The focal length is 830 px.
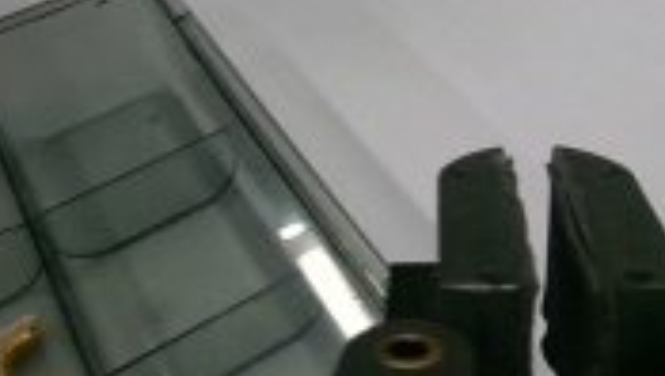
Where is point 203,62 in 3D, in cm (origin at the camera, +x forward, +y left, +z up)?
(24.1, 3.6, 3.6)

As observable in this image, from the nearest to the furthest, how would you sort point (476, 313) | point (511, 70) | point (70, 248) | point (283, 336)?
point (476, 313)
point (283, 336)
point (70, 248)
point (511, 70)

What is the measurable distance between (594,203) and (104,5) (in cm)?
21.7

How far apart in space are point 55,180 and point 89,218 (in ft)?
0.08

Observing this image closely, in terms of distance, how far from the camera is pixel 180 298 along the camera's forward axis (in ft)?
0.80

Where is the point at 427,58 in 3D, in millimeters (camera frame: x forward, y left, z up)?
(294, -35, 46)

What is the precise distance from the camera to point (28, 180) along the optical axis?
0.928 feet

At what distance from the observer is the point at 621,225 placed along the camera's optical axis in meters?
0.08

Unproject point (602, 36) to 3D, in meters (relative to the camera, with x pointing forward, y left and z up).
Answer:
(0.288, -0.098, 0.055)

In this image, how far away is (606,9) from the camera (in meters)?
0.30

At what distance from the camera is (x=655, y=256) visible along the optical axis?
0.08m

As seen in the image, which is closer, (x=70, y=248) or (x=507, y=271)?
(x=507, y=271)

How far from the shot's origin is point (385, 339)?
0.07 m

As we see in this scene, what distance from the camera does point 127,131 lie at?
0.29 meters

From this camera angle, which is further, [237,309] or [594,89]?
[594,89]

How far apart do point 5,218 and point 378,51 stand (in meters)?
0.13

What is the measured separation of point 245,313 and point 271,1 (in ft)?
0.48

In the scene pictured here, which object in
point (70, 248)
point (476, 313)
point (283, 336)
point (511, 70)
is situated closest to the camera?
point (476, 313)

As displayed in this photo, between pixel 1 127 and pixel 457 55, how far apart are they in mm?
153

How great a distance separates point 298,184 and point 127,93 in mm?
118

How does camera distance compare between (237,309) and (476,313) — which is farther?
(237,309)

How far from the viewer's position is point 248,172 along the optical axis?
265mm

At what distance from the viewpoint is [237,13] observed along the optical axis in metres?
0.33
